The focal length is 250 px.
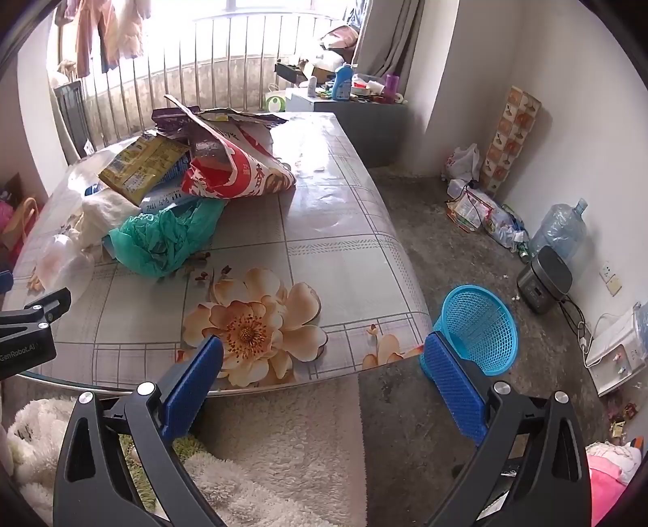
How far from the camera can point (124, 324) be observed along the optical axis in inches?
6.63

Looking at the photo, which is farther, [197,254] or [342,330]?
[197,254]

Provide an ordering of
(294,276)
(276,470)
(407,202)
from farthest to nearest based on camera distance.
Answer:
(407,202)
(294,276)
(276,470)

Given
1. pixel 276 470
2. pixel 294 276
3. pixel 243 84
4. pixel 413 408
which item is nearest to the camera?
pixel 276 470

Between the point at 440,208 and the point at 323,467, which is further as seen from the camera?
the point at 440,208

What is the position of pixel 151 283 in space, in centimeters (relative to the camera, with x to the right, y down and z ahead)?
(-16.5, 1.5, 20.1)

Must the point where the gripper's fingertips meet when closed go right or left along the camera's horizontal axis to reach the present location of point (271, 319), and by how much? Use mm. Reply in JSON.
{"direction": "left", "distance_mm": 40}

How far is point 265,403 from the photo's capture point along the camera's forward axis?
173mm

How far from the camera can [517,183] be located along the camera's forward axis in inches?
45.51

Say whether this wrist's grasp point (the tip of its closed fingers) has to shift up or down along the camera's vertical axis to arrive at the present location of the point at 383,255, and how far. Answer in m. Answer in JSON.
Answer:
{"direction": "up", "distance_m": 0.050}

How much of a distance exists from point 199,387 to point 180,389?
14 millimetres

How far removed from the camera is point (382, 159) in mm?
1340

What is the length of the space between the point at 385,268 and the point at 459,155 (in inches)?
55.09

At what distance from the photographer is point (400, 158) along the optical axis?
139.0 centimetres

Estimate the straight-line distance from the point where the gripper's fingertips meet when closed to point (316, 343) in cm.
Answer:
5.9

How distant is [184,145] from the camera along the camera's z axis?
249 millimetres

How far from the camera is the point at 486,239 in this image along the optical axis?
107.5 centimetres

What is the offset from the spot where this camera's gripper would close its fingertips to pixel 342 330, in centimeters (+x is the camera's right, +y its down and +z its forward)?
(1.5, 1.3, 6.4)

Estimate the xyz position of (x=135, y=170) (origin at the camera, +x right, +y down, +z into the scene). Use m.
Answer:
(-0.219, -0.115, 0.216)

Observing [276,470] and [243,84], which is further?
[243,84]

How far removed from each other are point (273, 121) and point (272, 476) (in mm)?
358

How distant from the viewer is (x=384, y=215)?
1.034ft

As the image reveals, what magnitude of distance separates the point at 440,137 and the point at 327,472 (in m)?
1.545

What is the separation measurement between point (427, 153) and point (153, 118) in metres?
1.425

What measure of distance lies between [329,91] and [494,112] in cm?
106.7

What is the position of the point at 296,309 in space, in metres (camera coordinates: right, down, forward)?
(-0.020, 0.033, 0.202)

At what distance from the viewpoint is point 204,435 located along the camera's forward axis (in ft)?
0.488
